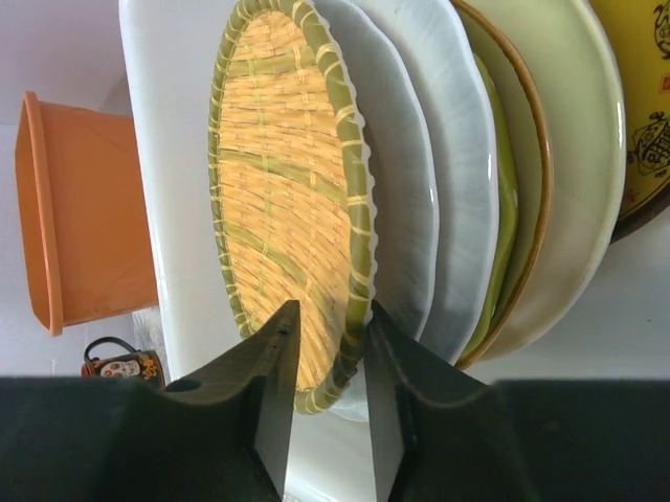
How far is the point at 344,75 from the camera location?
0.387ft

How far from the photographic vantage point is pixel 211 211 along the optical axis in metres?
0.26

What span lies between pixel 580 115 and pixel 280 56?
11.3 cm

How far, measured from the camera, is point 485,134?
0.11 meters

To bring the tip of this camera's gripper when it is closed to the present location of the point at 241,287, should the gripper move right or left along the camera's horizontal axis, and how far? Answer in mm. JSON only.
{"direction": "left", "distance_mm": 53}

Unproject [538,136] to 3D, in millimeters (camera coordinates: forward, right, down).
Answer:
(136, 68, -40)

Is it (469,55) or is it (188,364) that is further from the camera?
(188,364)

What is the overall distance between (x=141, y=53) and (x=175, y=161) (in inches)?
2.85

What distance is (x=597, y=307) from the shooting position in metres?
0.18

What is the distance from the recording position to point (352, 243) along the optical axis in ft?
0.39

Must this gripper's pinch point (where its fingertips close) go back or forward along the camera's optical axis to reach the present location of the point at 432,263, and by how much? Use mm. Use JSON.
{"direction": "back", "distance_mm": 24}

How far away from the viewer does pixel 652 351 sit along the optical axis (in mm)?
172

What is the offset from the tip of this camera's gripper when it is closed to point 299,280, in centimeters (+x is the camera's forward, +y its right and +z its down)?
(2.9, -1.4, -0.8)

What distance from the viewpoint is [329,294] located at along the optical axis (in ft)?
0.50

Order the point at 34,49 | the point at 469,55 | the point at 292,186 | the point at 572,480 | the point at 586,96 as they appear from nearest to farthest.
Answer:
the point at 572,480, the point at 469,55, the point at 586,96, the point at 292,186, the point at 34,49

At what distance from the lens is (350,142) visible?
4.60 inches

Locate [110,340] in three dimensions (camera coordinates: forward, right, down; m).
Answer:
(0.761, -0.420, 0.158)

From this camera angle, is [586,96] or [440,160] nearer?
[440,160]

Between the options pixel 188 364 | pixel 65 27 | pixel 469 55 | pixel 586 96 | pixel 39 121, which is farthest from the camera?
pixel 65 27

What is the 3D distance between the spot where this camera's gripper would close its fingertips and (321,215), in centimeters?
3.6

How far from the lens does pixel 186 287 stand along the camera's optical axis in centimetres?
26.8

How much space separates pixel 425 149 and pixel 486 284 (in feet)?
0.14

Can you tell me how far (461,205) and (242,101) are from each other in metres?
0.13

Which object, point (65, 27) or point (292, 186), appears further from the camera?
point (65, 27)

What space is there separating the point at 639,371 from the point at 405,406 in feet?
0.58

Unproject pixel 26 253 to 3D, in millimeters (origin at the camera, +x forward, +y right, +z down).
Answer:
(695, -528, -3)
